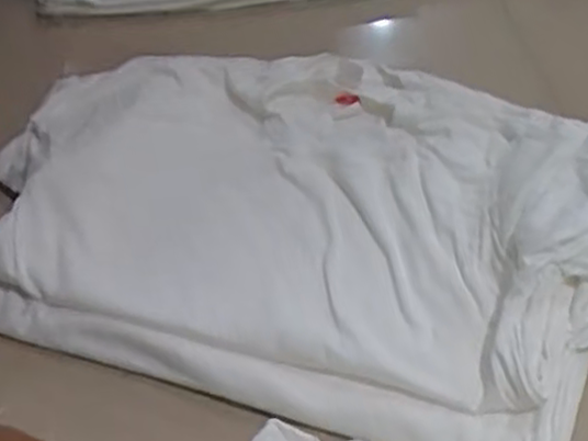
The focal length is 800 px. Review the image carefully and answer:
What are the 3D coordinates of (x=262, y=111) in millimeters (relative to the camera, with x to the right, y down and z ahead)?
(-33, -119, 870)

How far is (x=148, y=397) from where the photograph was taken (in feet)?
2.249

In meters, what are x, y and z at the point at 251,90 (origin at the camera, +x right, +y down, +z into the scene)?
(-0.045, -0.141, 0.869)

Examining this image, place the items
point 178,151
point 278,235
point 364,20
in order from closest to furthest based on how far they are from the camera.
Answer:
point 278,235 → point 178,151 → point 364,20

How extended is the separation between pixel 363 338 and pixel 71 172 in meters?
0.358

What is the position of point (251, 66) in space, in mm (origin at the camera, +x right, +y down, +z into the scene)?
(-47, -174, 904)

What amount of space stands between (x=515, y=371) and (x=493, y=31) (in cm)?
71.8

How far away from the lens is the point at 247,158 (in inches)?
32.54

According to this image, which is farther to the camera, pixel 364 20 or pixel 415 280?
pixel 364 20

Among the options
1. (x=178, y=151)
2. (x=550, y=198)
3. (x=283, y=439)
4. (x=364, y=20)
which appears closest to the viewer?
(x=283, y=439)

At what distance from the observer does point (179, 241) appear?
0.787 metres

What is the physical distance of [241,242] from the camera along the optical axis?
0.759 meters

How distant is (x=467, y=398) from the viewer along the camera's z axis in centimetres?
60.3

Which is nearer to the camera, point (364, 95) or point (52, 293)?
point (52, 293)

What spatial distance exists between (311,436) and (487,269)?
0.213m

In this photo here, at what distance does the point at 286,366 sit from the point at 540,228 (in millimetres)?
239

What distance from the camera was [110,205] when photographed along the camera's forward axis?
81.3 centimetres

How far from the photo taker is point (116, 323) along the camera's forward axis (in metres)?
0.704

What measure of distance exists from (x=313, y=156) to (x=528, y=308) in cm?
29.2

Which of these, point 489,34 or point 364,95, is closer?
point 364,95

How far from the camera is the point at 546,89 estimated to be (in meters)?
1.205

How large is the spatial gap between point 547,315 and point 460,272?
3.51 inches

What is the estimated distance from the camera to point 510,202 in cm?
70.3
